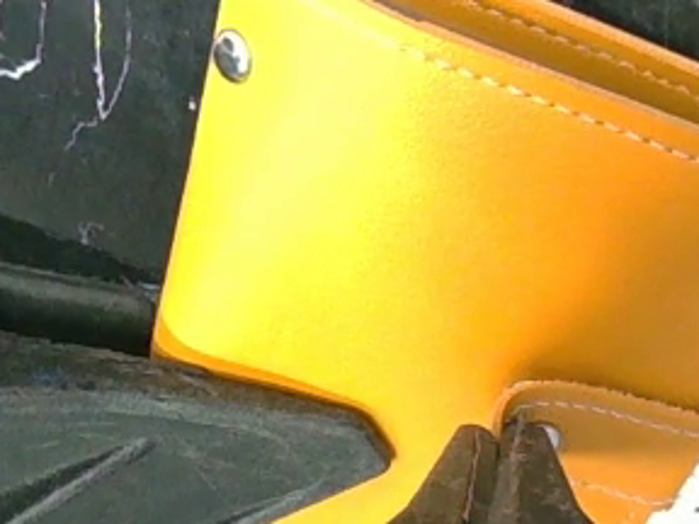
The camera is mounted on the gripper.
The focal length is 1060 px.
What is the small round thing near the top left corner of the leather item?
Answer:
A silver metal rivet or snap
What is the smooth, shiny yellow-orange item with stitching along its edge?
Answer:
It looks like a leather wallet or card holder.
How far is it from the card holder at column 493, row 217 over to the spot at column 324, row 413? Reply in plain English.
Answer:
The card holder at column 493, row 217 and the spot at column 324, row 413 sit about 4.5 centimeters from each other.
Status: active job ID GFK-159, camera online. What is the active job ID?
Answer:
The active job ID is GFK-159.
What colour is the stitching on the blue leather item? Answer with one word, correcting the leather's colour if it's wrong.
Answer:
Yellow
